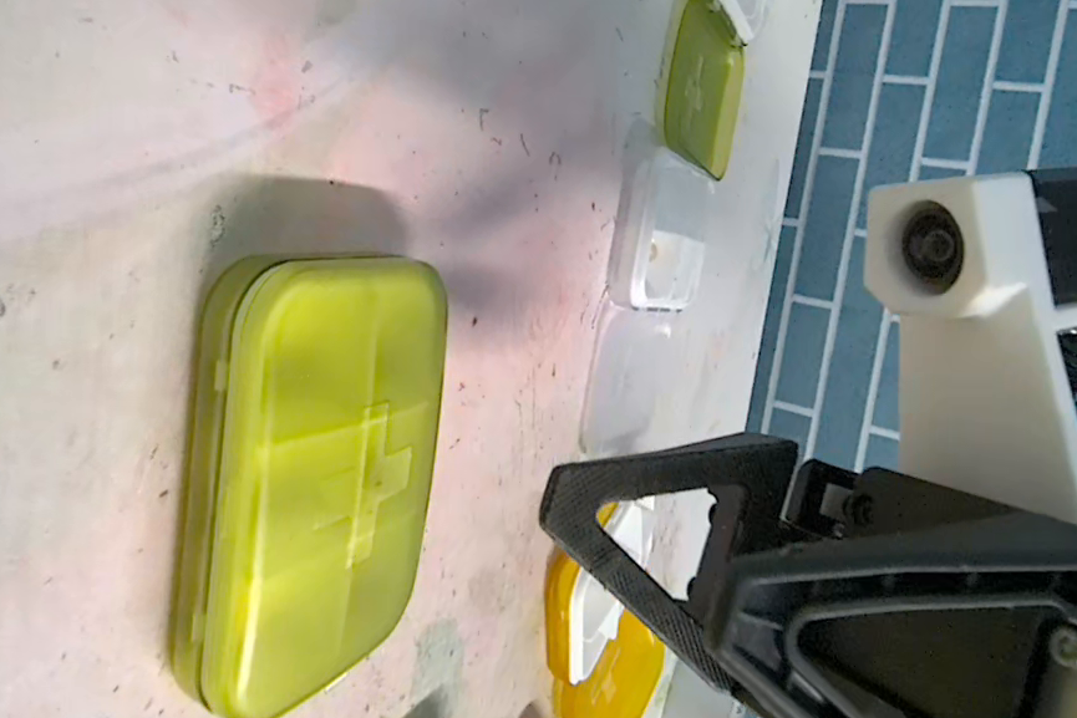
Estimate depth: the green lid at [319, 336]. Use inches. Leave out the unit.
7.2
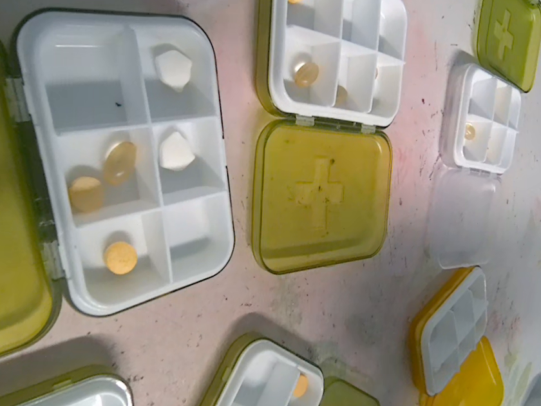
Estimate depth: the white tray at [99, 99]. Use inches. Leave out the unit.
5.6
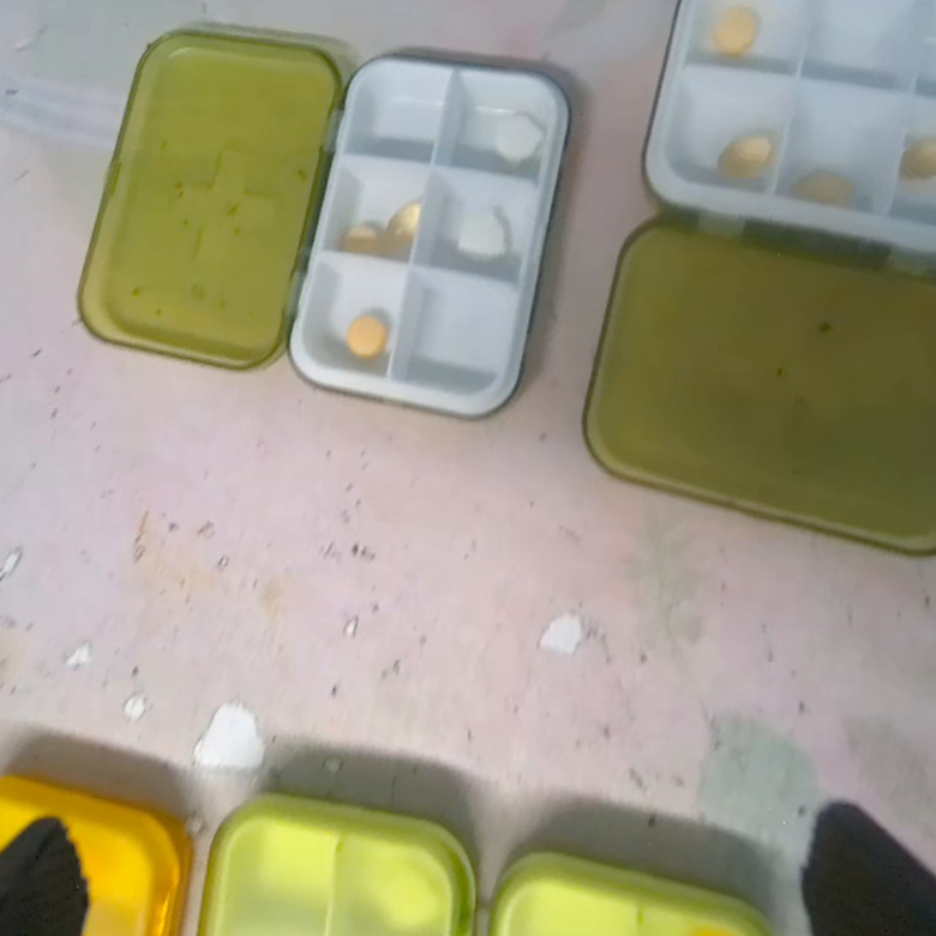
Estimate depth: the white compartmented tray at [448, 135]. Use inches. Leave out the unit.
9.6
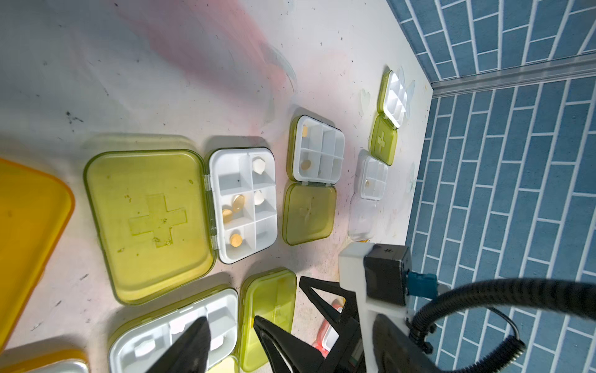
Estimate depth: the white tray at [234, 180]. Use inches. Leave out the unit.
7.0
